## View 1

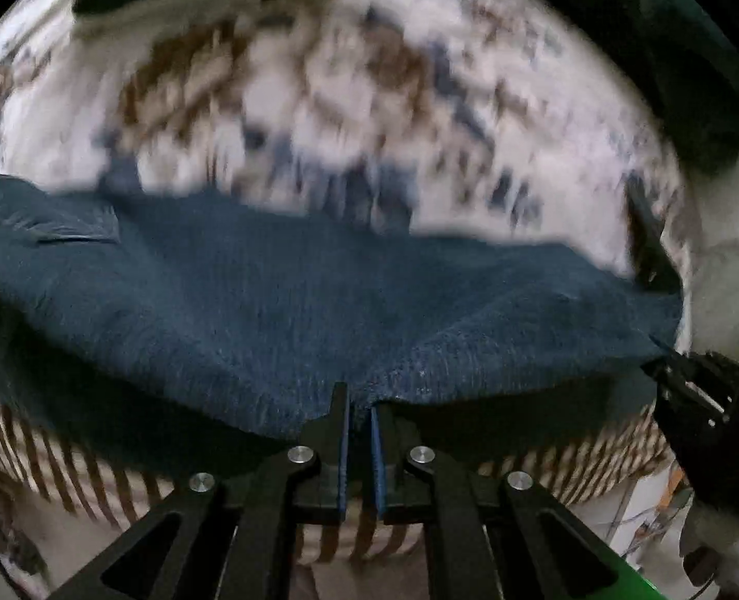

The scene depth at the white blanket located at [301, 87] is 8.6 inches.
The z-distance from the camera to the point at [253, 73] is 8.3 inches.
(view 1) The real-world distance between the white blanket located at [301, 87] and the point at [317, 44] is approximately 2.2 inches.
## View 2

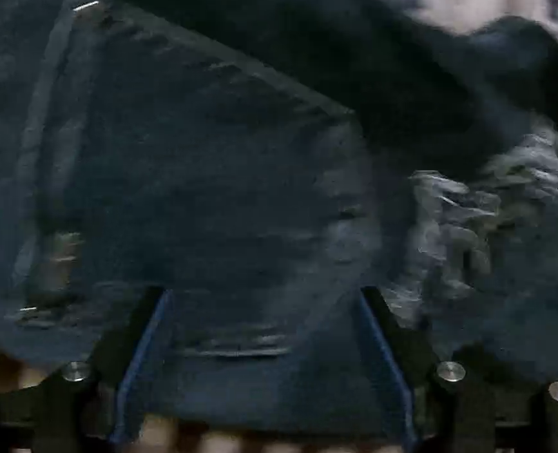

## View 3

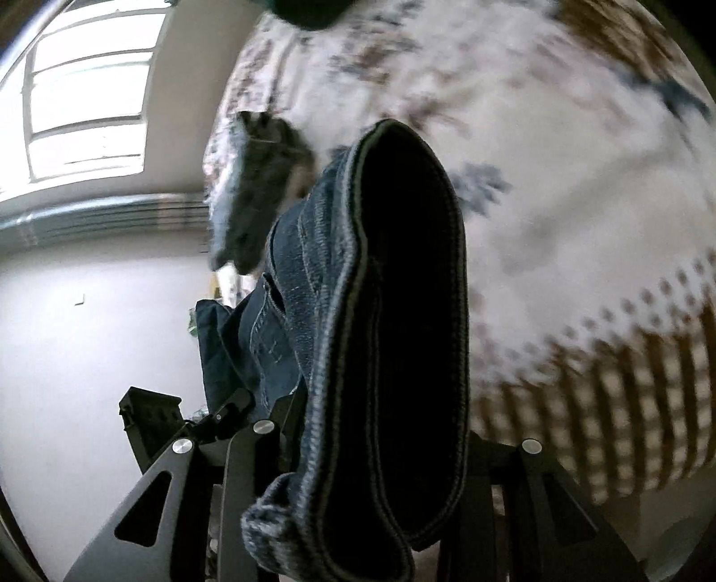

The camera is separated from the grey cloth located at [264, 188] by 17.3 inches.
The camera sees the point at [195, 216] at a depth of 81.2 inches.
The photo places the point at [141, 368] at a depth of 63.6 inches.
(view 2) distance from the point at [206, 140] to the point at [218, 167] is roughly 0.5 inches
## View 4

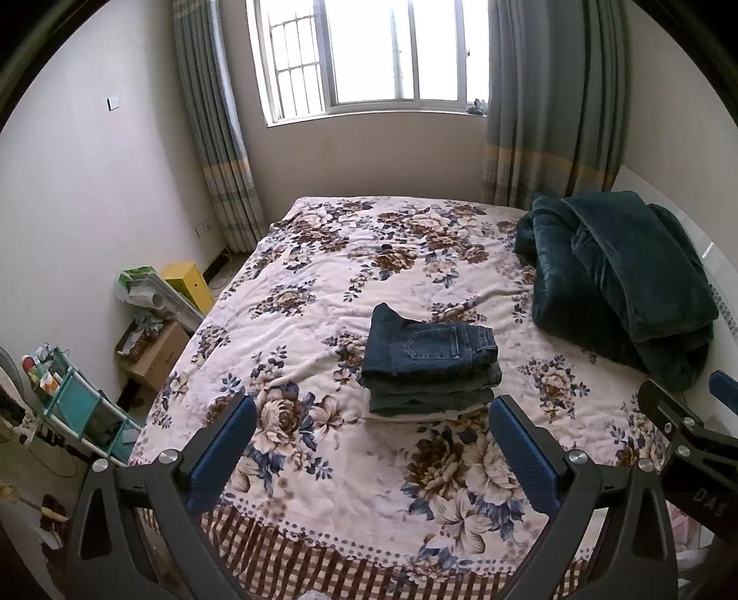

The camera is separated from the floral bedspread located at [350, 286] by 41.1 inches.
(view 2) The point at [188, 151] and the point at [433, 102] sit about 4.9 inches from each other.
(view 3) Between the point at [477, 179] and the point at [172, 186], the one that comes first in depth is the point at [477, 179].
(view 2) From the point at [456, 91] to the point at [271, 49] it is 3.9 inches.
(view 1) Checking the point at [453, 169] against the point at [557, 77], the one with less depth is the point at [453, 169].
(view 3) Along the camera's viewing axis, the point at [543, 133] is 6.0 inches out.
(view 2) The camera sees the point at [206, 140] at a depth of 6.6 inches.
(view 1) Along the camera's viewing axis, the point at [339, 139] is 8.8 inches out.
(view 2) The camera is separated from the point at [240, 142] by 6.7 inches.
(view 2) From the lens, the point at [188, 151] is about 6.6 inches away.
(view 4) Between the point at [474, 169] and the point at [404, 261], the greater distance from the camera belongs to the point at [474, 169].
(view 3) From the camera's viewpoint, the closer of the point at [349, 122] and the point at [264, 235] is the point at [349, 122].
